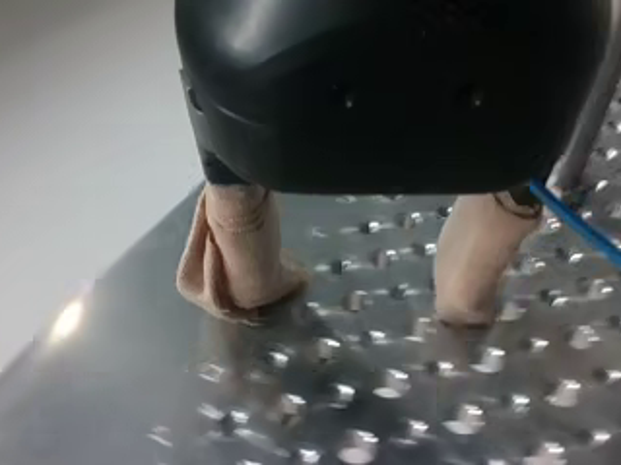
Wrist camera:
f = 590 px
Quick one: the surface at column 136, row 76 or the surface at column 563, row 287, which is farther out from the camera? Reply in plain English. The more distant is the surface at column 136, row 76.
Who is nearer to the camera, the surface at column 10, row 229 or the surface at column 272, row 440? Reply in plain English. The surface at column 272, row 440 is nearer.
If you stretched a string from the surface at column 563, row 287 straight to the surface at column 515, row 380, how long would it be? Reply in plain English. About 39 mm.
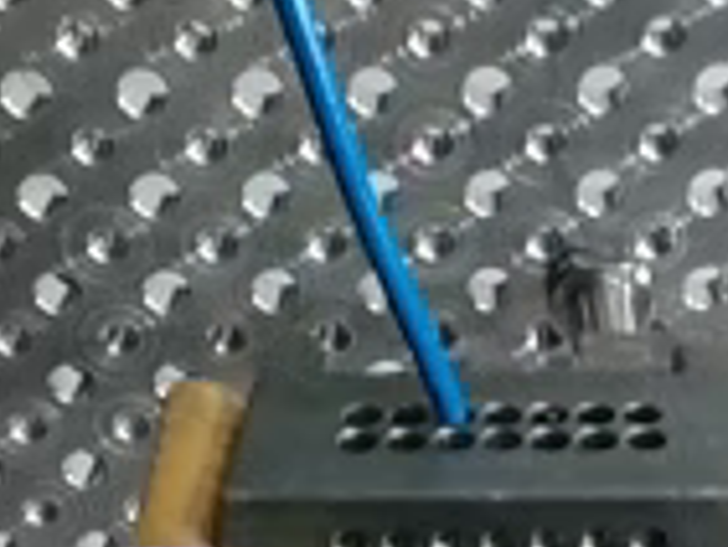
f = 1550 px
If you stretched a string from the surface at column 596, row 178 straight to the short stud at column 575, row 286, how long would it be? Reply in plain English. About 19 mm.
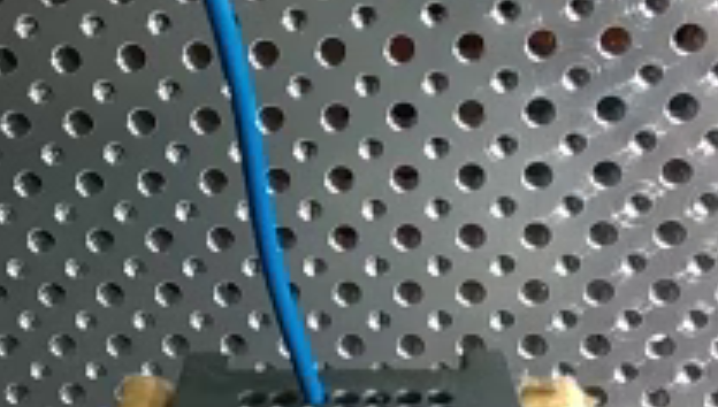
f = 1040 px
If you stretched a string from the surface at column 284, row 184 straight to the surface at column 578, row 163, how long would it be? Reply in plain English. About 89 mm.
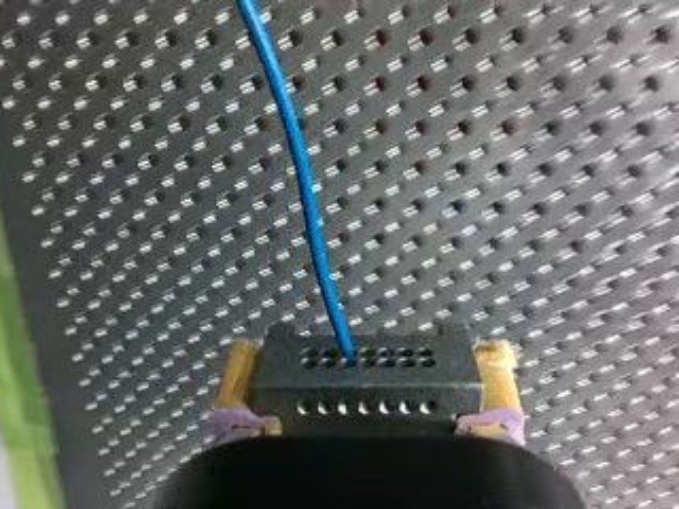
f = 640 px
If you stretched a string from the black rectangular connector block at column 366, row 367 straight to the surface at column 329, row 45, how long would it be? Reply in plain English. About 217 mm.
